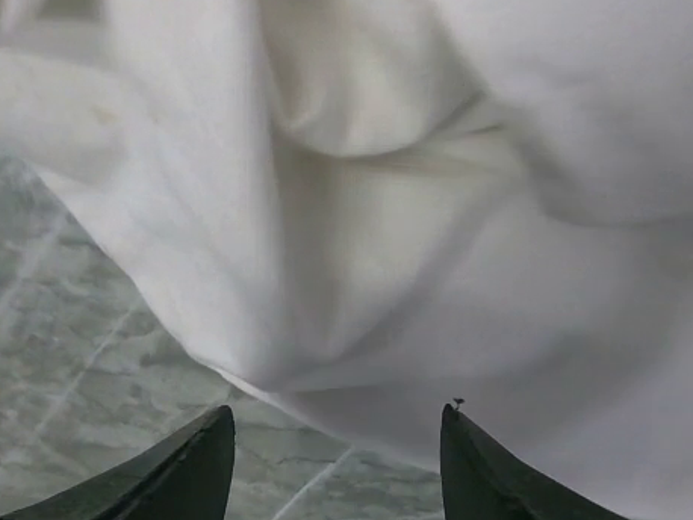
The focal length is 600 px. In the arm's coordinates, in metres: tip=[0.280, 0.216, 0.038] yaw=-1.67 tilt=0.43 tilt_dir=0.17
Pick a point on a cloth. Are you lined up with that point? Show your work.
Cloth: at (540, 207)
Spot straight below the gripper: (347, 381)
Offset right in the image ~ 0.047 m
Offset up in the image ~ 0.050 m
Image right, in the arm's axes = (cos(yaw), sin(yaw)) = (cos(-1.67), sin(-1.67)) = (-0.099, -0.995)
Image up, in the arm's axes = (-sin(yaw), cos(yaw)) = (0.995, -0.099)
Move = offset right * image right + offset up * image up = 0.047 * (-0.099, -0.995) + 0.050 * (0.995, -0.099) = (0.045, -0.052) m
Target = tip + move = (0.280, 0.216) + (0.045, -0.052) = (0.325, 0.164) m
Length of the move = sqrt(0.045**2 + (-0.052)**2) = 0.069 m
Lined up (within 0.02 m)? 0.069 >= 0.02, so no
